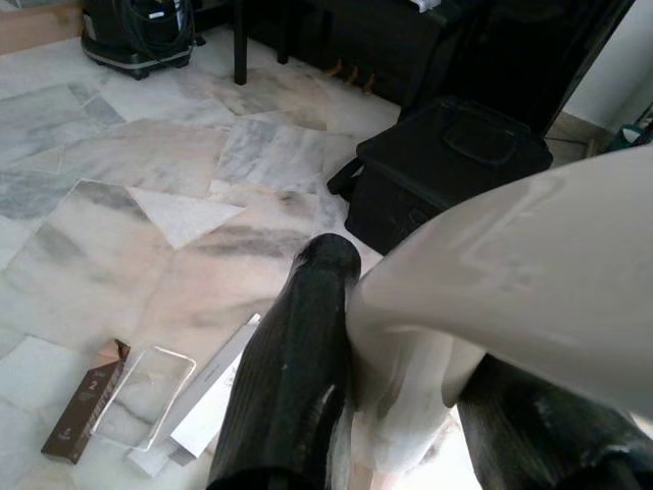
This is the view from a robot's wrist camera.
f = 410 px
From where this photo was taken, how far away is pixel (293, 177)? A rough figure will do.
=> ~121 cm
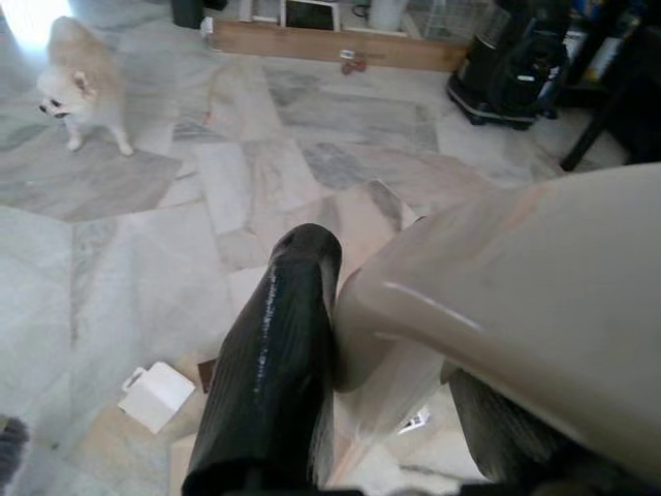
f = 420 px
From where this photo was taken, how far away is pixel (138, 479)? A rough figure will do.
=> ~65 cm
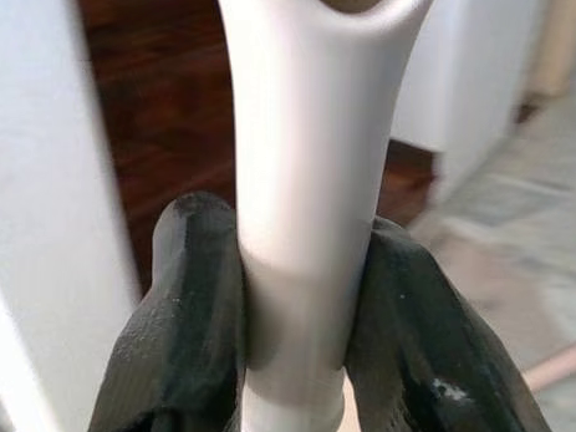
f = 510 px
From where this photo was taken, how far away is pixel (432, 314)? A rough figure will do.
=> ~7 cm
